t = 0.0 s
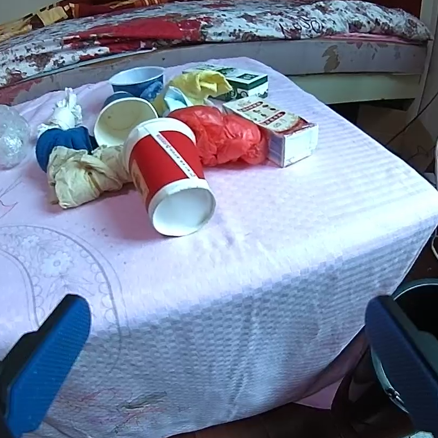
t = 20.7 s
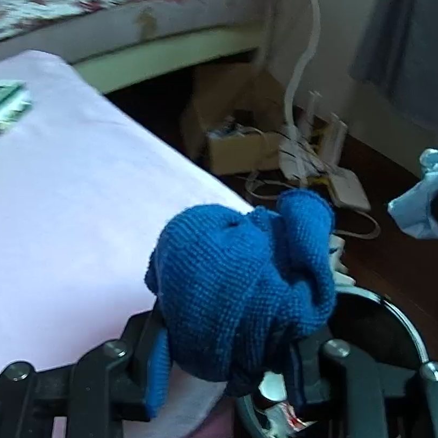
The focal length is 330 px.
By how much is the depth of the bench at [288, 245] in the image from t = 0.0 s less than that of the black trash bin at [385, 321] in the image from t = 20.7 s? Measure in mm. 131 mm
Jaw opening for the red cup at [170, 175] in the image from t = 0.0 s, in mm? 55 mm
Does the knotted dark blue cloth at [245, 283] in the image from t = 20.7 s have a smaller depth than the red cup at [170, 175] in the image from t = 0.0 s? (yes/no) Yes
